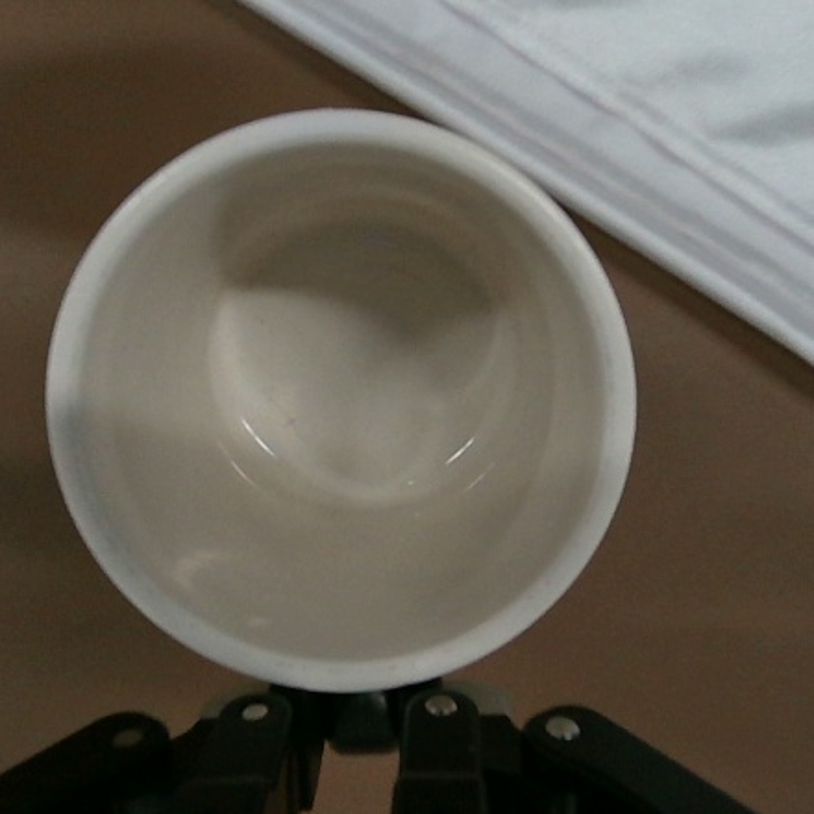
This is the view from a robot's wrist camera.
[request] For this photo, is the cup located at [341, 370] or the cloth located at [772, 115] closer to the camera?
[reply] The cup
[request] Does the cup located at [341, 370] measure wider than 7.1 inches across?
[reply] No
